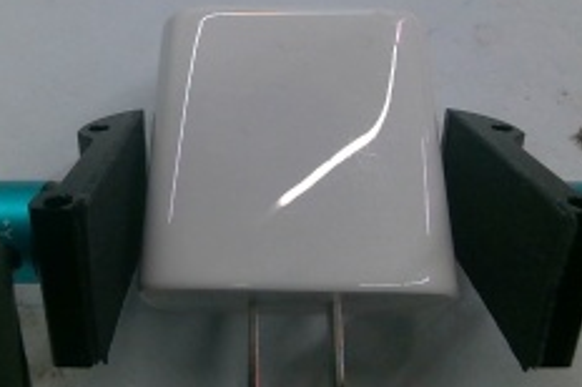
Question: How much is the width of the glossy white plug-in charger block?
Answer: 4cm.

